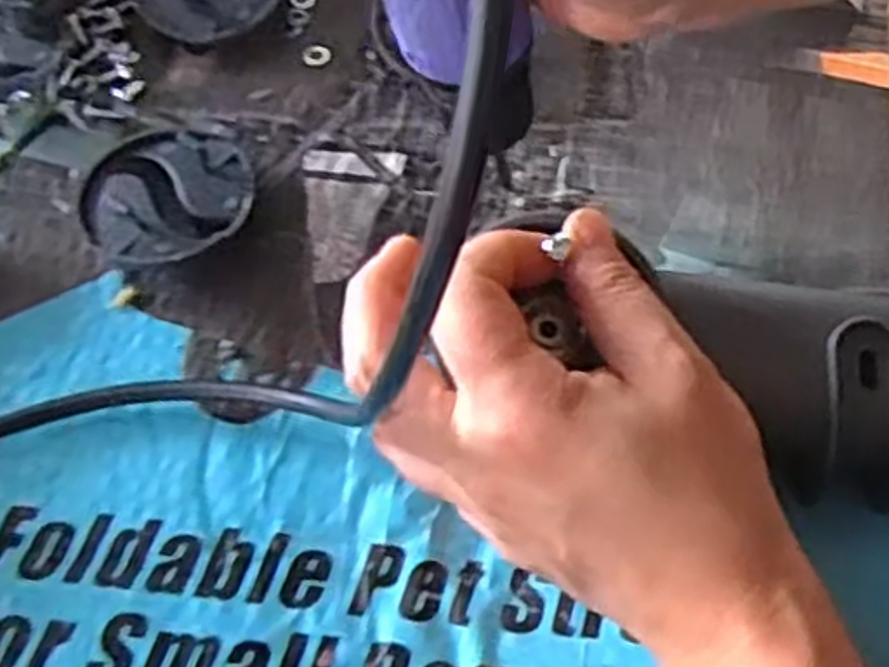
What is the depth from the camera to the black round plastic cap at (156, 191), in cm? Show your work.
Edges: (79, 196), (255, 196)
True size parallel to the image plane ≈ 6.1 cm
Size in the image = 255 − 79 = 176 px
Focal length ≈ 1020 px
Distance from the camera = focal length × true size ÷ size in the image = 1020 × 6.1 ÷ 176 = 35.4 cm
